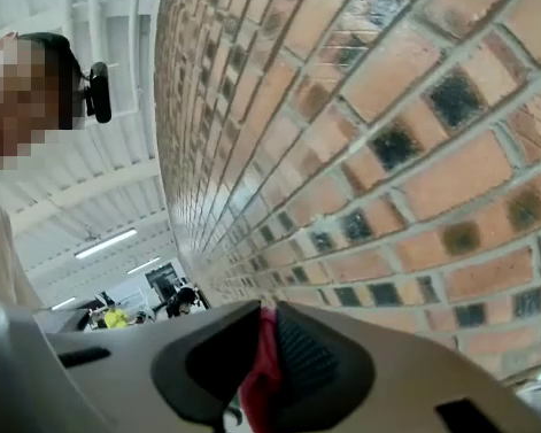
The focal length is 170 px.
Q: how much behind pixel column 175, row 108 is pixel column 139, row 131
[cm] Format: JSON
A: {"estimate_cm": 100.8}
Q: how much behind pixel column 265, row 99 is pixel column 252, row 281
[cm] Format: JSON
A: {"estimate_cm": 40.2}
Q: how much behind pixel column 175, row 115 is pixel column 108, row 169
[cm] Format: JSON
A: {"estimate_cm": 107.3}
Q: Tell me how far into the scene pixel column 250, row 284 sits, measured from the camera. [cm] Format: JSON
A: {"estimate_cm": 68.5}
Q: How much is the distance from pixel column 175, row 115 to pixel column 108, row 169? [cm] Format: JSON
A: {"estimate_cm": 201.1}
